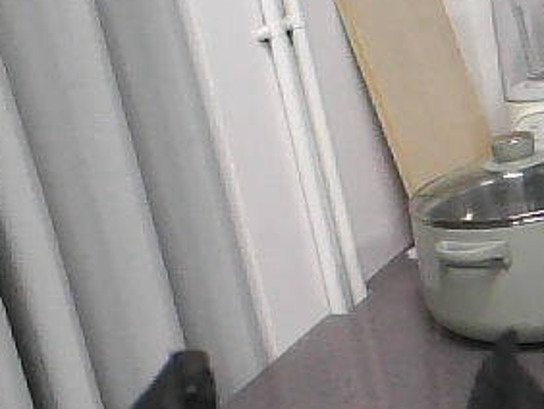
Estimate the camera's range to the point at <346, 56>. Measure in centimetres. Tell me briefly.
The point at <346, 56> sits about 119.0 cm away.
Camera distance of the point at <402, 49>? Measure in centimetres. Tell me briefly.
Roughly 126.4 cm from the viewpoint.
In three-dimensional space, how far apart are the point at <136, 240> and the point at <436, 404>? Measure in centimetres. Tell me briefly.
31.2 cm
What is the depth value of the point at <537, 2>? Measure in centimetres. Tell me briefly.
Looks like 126.6 cm.
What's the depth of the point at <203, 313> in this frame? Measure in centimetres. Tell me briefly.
97.6 cm from the camera.
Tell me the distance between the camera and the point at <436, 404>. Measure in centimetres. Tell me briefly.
About 86.0 cm.
